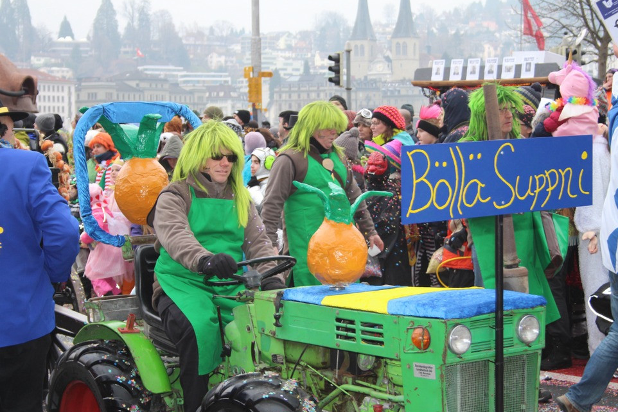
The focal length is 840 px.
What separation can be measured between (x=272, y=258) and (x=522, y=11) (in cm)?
3869

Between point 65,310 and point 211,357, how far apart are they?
7.01ft

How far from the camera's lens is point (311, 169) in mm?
5550

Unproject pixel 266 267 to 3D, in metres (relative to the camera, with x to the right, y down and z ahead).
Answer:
(-0.24, 0.36, 4.85)

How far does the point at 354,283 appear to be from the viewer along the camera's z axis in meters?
4.11

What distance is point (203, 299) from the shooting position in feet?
14.4

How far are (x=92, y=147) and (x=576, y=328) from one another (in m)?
5.58

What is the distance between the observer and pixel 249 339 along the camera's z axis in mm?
4055

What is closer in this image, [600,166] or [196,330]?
[196,330]

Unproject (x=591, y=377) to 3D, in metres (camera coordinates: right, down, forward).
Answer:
(1.60, 0.97, 4.74)

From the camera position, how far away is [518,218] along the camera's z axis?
16.1ft

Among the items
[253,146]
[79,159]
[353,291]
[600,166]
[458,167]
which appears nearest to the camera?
[458,167]

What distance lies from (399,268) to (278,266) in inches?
129

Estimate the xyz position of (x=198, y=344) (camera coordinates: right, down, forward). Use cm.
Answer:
(-56, 70, 422)

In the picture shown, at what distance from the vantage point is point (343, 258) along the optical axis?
3.78 m

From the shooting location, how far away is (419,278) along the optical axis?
7404 millimetres

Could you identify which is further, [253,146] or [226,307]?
[253,146]

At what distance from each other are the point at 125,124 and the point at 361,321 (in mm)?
2731

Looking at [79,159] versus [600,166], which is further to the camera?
[600,166]

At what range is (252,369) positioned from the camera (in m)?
4.04

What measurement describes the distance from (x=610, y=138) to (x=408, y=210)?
88.1 inches

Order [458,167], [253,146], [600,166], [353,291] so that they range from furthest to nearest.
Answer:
[253,146], [600,166], [353,291], [458,167]

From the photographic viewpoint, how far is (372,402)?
11.3ft
